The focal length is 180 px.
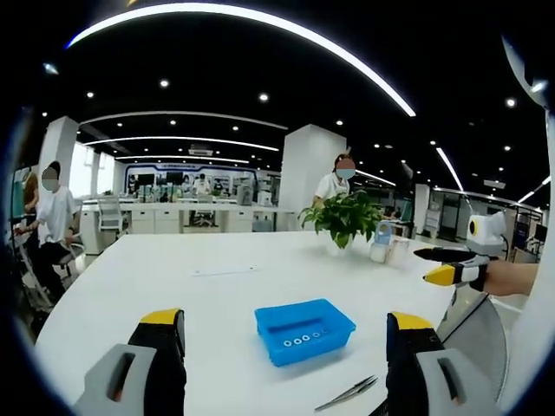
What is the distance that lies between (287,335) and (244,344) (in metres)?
0.089

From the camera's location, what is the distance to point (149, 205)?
2.136m

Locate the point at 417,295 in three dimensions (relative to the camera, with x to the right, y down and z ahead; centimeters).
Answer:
(43.8, 24.3, 47.2)

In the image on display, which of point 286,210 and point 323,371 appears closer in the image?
point 323,371

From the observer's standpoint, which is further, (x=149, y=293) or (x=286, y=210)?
(x=286, y=210)

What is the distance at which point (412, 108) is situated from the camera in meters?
1.517

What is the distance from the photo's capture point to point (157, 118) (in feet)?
8.760

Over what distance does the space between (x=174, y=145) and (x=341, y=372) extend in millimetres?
5747

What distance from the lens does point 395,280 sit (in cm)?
60.6

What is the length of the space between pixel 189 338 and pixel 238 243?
697mm

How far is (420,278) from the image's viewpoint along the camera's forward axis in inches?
23.97

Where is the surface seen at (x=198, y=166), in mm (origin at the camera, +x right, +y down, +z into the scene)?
(-2658, -1693, 4771)

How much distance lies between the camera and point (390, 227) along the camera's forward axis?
2.605 ft

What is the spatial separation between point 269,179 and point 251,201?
236.6 cm

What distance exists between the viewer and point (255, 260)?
73.7cm

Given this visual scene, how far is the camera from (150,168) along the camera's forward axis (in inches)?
165.19

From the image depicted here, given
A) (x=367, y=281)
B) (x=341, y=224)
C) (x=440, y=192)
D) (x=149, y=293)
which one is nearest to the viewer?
(x=149, y=293)
